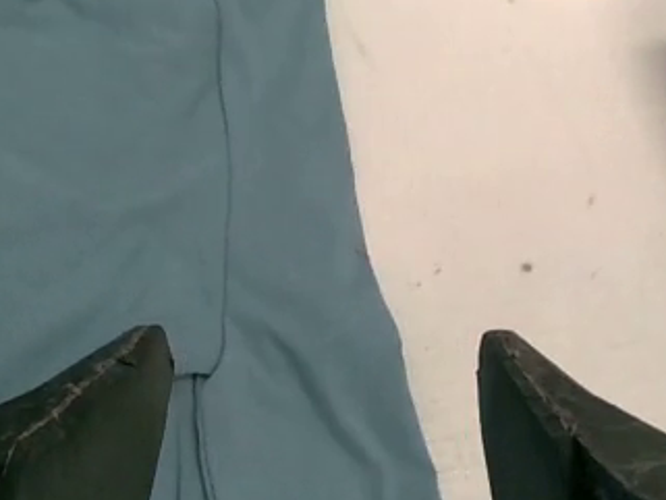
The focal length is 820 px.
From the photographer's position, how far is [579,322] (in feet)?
1.430

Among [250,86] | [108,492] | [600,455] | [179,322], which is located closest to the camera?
[600,455]

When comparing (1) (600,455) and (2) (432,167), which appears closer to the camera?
(1) (600,455)

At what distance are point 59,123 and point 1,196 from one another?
0.047 metres

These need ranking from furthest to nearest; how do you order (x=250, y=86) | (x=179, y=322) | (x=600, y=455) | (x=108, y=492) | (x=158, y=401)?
(x=250, y=86) > (x=179, y=322) > (x=158, y=401) > (x=108, y=492) > (x=600, y=455)

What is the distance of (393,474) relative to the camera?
361 mm

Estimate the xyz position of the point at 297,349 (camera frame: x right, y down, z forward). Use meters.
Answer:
(-0.016, 0.045, 0.371)

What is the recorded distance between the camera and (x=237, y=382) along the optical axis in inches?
14.11

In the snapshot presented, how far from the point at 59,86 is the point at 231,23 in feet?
0.318

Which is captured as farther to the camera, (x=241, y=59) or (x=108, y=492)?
(x=241, y=59)

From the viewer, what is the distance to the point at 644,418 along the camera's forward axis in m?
0.422

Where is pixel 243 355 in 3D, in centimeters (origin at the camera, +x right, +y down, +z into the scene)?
(-4.0, 4.7, 36.4)

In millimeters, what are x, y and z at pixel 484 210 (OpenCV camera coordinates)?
(84, -22, 448)

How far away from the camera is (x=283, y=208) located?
0.404 m

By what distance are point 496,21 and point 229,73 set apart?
195 millimetres

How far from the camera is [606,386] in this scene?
42.4 centimetres

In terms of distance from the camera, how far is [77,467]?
103 mm

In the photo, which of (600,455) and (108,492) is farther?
(108,492)

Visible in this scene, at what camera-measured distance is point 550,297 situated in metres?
0.437

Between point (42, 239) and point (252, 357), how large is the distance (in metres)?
0.105

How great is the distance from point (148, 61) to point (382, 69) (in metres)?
0.134

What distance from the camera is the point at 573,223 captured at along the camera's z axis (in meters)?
0.465

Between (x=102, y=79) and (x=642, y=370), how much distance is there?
12.54 inches
